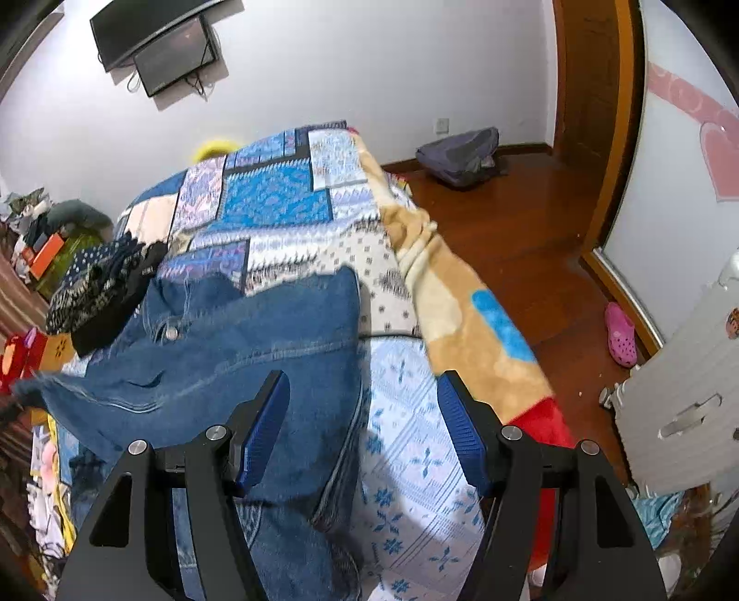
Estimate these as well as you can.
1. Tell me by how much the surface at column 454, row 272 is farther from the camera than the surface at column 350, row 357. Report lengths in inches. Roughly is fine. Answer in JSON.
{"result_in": 5}
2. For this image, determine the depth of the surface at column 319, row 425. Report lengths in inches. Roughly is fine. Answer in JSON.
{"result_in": 7}
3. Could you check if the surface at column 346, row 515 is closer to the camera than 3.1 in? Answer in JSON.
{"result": false}
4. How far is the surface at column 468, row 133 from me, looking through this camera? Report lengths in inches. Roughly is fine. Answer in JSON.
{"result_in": 48}
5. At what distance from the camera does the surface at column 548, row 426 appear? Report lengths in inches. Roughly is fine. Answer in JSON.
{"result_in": 7}
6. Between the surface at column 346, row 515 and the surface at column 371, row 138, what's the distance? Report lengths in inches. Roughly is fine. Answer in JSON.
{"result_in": 64}
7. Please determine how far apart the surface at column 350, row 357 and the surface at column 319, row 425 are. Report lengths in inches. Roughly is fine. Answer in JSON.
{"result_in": 2}
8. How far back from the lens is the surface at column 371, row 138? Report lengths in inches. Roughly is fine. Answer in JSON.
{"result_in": 54}
